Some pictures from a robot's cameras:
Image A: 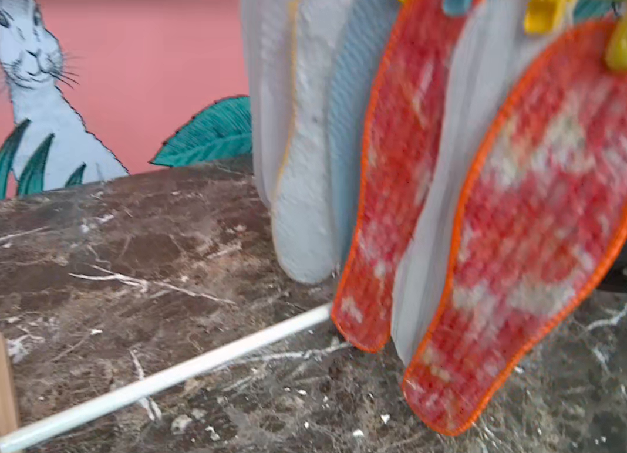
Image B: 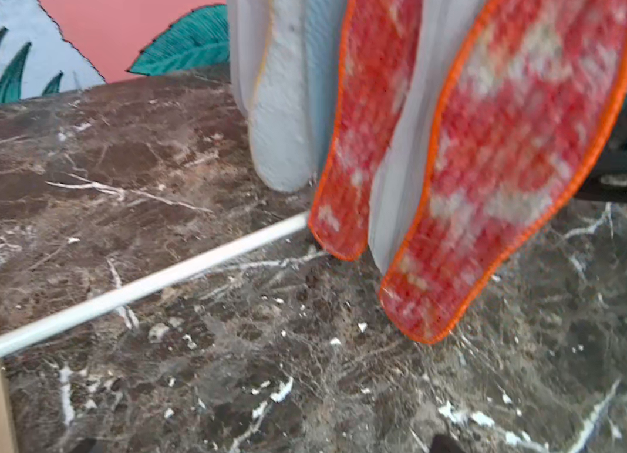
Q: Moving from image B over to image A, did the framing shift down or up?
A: up
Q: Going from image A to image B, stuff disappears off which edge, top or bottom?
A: top
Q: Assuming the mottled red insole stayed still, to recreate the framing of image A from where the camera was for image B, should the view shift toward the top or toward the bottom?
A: toward the top
